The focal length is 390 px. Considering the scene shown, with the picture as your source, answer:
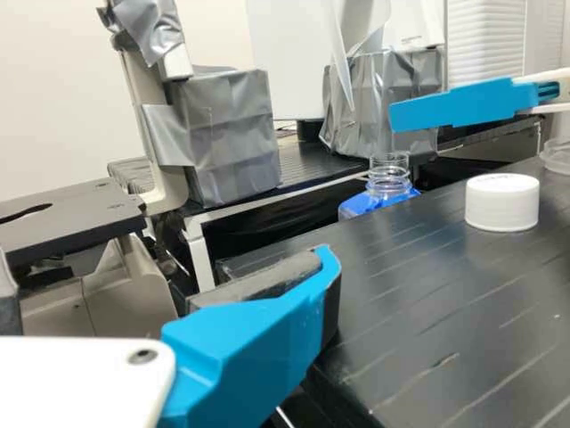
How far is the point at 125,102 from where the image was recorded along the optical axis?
998mm

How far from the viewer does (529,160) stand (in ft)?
1.236

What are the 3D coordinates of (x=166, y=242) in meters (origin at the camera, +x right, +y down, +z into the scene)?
(-0.131, 0.032, 0.430)

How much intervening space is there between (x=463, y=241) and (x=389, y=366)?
116 millimetres

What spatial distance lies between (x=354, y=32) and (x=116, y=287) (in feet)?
1.371

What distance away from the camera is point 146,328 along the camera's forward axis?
0.336m

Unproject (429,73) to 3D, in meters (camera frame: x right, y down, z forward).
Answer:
(0.154, -0.150, 0.418)

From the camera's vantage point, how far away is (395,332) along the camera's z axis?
0.507 ft

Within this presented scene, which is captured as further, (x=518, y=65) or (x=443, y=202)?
(x=518, y=65)

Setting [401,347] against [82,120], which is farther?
[82,120]

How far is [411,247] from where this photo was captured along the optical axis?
226mm

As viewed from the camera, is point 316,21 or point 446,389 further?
point 316,21

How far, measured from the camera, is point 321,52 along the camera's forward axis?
1.837 feet

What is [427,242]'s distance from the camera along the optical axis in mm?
229

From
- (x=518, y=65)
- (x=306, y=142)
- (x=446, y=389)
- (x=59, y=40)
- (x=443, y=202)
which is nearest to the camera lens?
(x=446, y=389)

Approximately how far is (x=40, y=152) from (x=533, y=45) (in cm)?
102.3

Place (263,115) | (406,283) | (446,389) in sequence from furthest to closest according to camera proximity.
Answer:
(263,115) > (406,283) > (446,389)

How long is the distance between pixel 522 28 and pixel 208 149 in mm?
427

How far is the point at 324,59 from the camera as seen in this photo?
56.0 centimetres

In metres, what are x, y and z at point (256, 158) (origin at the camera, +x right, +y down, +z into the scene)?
(-0.027, -0.053, 0.366)

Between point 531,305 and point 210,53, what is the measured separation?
108.3 centimetres

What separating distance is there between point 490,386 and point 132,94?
33.1 cm

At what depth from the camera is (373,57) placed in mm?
406
